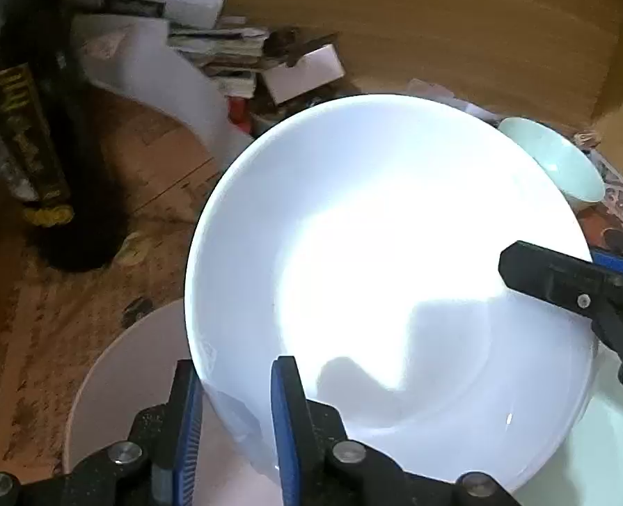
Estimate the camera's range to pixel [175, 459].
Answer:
roughly 7.5 centimeters
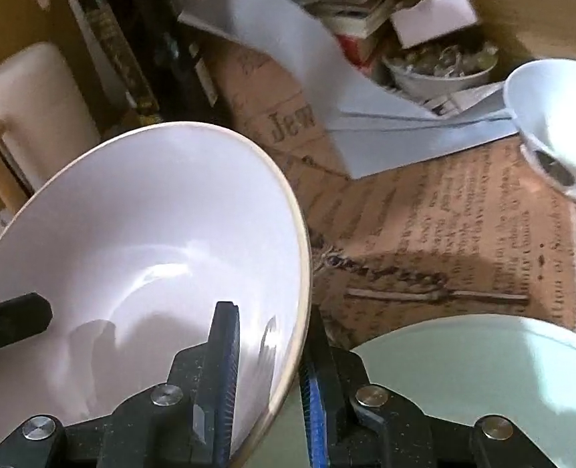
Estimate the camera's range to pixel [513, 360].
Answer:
roughly 15.2 centimeters
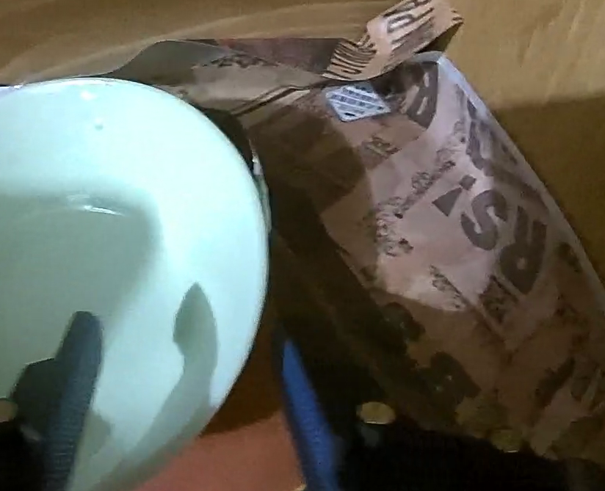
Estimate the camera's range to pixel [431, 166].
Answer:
roughly 19.0 centimeters
